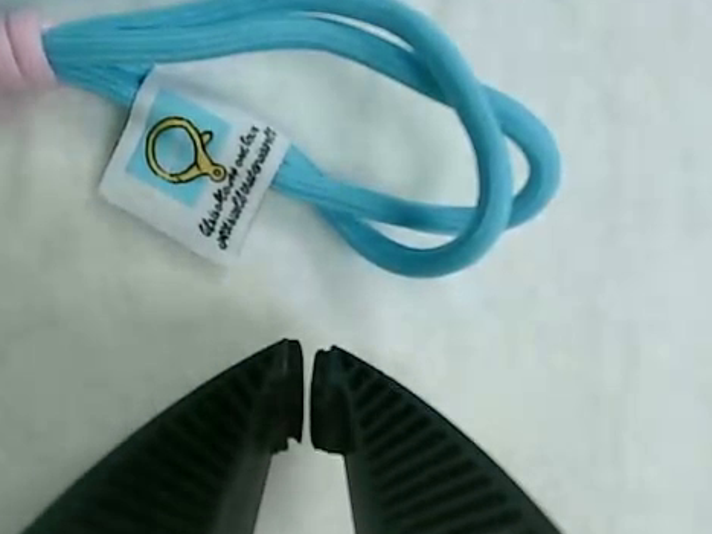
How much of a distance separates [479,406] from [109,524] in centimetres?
9.1

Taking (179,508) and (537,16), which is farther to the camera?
(537,16)

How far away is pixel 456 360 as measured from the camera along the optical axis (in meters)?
0.156

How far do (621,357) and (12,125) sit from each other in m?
0.145

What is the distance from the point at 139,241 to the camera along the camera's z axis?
149 mm

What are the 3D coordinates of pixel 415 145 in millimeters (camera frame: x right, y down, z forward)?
(14, -28, 159)

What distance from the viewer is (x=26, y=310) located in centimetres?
14.4

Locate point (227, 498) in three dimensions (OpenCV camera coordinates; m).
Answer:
(-0.018, 0.032, 0.095)

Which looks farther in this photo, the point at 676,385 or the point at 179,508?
the point at 676,385

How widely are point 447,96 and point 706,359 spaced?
92 millimetres

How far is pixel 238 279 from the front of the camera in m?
0.151

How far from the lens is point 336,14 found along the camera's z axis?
0.125 m

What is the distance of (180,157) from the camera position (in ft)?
0.464

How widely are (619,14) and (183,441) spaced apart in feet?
0.457

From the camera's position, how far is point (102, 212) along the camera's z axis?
148 millimetres

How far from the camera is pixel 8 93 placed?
0.483ft

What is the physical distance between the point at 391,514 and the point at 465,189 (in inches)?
3.42

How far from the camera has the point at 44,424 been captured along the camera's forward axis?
0.143 metres

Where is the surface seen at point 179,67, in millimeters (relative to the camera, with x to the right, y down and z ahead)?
(-39, -44, 152)

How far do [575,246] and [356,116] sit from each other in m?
0.059
